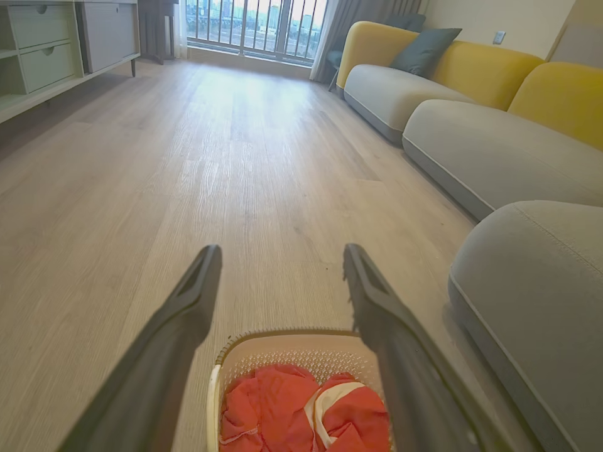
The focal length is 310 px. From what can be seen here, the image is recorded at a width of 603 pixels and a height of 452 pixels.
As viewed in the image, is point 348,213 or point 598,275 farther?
point 348,213

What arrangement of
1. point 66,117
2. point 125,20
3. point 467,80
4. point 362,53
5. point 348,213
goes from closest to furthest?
point 348,213
point 66,117
point 125,20
point 467,80
point 362,53

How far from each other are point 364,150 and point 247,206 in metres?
1.002

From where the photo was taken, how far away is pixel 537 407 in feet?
1.770

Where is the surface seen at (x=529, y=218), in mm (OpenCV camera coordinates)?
(451, -16, 612)

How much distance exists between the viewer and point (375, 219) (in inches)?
46.62

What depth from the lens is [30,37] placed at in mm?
1041

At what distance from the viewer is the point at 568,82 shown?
1.492 meters

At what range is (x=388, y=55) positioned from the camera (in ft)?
9.079

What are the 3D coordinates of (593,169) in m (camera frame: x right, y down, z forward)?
(0.938, -0.181, 0.977)

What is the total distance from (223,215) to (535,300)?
84.5 centimetres

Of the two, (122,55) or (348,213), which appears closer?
(348,213)

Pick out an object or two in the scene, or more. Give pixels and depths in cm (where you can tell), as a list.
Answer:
- window (249,24)
- basket (294,349): 53.3 cm
- seat (583,302): 48.6 cm
- clothing (299,410): 46.7 cm

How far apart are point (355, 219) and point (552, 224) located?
2.092ft

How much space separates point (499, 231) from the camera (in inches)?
25.65

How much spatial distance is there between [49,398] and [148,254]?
15.15 inches

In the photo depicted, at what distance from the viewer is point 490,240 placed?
2.184ft

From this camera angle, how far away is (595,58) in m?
1.696
